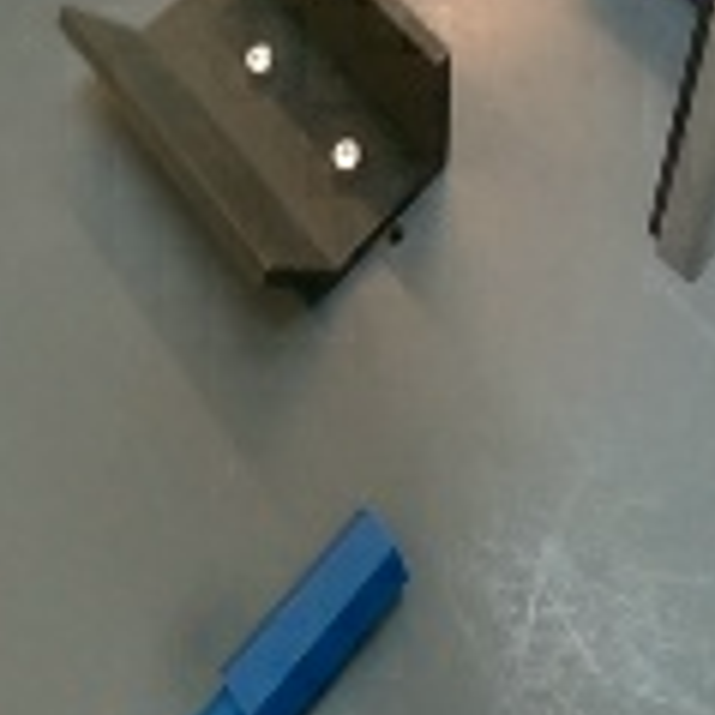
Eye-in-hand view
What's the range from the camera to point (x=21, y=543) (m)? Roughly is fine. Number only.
0.31
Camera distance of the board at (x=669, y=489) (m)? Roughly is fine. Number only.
0.31
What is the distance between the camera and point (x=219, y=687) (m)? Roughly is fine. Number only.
0.29
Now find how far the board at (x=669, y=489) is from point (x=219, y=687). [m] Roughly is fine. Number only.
0.15
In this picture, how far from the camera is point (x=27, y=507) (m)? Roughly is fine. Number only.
0.32
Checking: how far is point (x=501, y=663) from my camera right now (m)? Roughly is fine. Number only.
0.29
